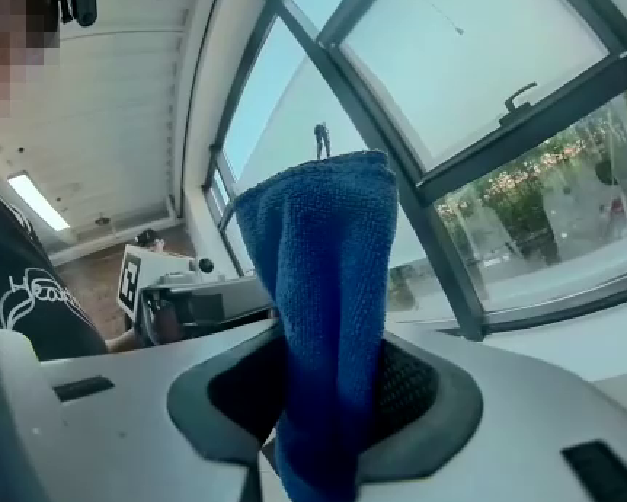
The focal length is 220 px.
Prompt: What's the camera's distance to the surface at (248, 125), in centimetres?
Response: The depth is 163.0 cm.

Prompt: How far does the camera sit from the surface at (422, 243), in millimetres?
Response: Estimated at 823 mm.

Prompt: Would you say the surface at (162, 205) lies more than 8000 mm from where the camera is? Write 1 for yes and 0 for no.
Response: 0

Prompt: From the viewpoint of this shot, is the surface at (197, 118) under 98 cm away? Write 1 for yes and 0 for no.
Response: 0

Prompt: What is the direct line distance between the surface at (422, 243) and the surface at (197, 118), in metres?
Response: Just about 2.151 m.

